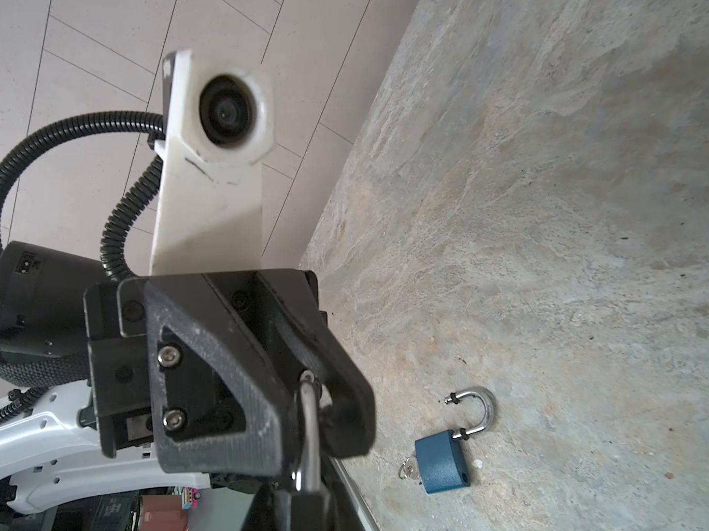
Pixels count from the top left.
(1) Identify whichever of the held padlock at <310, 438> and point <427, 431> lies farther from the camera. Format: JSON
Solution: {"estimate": "point <427, 431>"}
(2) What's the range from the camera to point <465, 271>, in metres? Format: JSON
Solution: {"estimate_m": 0.375}
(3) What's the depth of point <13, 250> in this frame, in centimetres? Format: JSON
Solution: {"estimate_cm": 14.9}
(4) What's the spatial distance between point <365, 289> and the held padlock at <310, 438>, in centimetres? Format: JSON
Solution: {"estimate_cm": 40.4}
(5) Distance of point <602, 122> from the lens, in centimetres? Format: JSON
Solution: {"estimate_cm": 33.1}
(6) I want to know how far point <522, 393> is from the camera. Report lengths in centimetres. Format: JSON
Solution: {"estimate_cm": 30.2}
